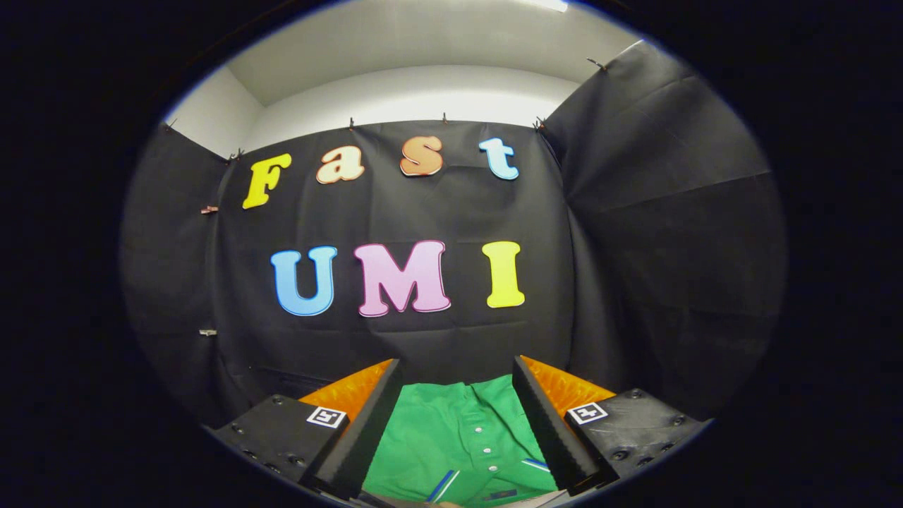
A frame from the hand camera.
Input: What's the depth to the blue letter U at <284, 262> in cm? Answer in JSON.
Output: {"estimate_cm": 79.1}
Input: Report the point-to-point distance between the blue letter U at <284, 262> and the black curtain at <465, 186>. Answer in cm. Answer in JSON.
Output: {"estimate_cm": 88.5}
